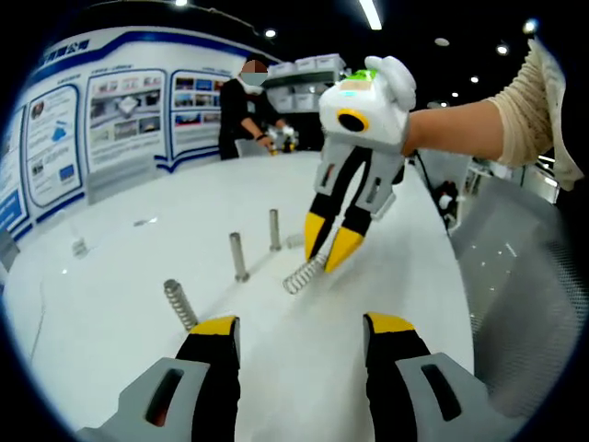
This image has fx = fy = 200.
quick q: point x=299, y=155 under 300 centimetres from the cam? Return a boolean.
Answer: True
what depth is point x=163, y=314 at
[cm]
Answer: 15.3
From the camera's viewpoint, is point x=416, y=187 closer in than point x=352, y=114? Return a boolean.
Answer: False
Tell me if point x=342, y=379 is farther away than point x=402, y=261. Return a boolean.
Answer: False
